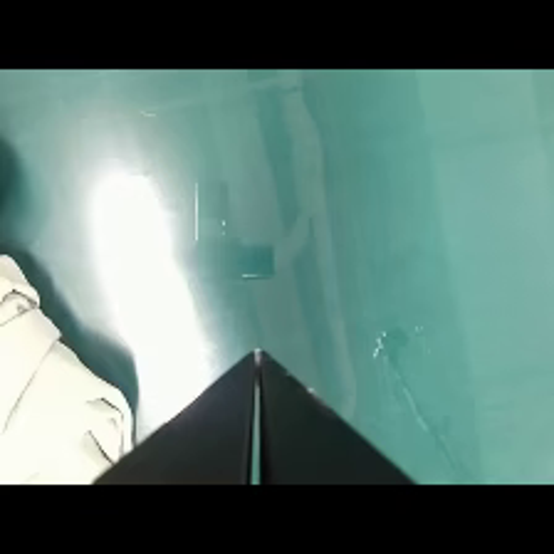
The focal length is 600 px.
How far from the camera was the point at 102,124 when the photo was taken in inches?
14.97

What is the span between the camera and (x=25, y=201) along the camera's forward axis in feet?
1.251

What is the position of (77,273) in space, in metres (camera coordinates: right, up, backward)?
(-0.117, 0.009, -0.387)

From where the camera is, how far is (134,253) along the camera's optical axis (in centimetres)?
38.8

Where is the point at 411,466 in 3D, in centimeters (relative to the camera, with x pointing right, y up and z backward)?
(10.7, -12.6, -41.5)

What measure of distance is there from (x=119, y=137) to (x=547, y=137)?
283 millimetres

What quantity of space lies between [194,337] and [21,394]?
0.367 feet

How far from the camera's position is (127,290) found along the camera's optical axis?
39.0 cm

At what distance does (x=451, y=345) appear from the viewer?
40.7 cm

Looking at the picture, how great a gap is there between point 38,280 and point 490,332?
0.306 meters

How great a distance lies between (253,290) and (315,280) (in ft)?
0.137

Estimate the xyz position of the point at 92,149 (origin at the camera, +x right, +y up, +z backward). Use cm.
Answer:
(-10.6, 8.8, -38.1)

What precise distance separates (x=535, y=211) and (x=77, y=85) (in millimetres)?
313

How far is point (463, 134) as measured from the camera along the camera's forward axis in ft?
1.295

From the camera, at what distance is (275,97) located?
0.385 m

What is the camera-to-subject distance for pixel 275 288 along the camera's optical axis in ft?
1.298

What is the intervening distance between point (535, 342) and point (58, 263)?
1.073 feet

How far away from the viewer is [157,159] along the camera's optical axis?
38.4 cm
